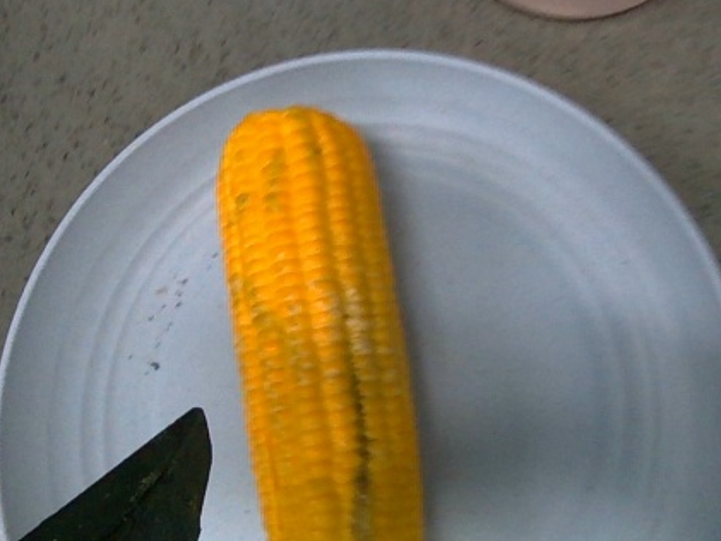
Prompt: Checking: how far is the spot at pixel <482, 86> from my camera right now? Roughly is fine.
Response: 9 in

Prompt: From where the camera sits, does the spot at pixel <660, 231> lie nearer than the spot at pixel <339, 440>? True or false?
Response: False

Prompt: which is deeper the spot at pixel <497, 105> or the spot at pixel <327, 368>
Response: The spot at pixel <497, 105>

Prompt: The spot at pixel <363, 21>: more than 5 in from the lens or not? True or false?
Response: True

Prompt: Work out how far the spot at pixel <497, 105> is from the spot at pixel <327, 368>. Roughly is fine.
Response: 4 in

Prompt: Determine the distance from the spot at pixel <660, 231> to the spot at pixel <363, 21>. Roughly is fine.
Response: 5 in

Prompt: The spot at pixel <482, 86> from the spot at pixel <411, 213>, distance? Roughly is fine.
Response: 2 in

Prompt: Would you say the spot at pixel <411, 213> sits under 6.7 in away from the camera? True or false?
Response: False

